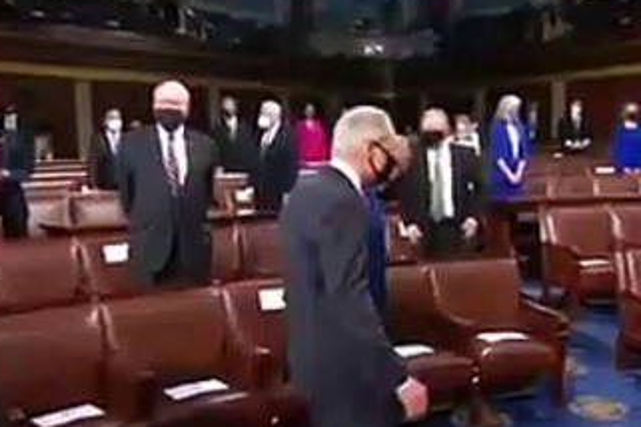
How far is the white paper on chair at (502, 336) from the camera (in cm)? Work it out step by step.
Edge pixels: (475, 338), (528, 335)
Actual size ≈ 23.6 cm
Apparent size = sqrt((528 - 475)^2 + (338 - 335)^2) = 53 px
Focal length ≈ 930 px
Depth = focal length * actual size / apparent size = 930 * 23.6 / 53 = 414.1 cm
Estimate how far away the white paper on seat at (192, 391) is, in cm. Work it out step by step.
Edge pixels: (166, 396), (226, 382)
Actual size ≈ 23.0 cm
Apparent size = sqrt((226 - 166)^2 + (396 - 382)^2) = 62 px
Depth = focal length * actual size / apparent size = 930 * 23.0 / 62 = 345.0 cm
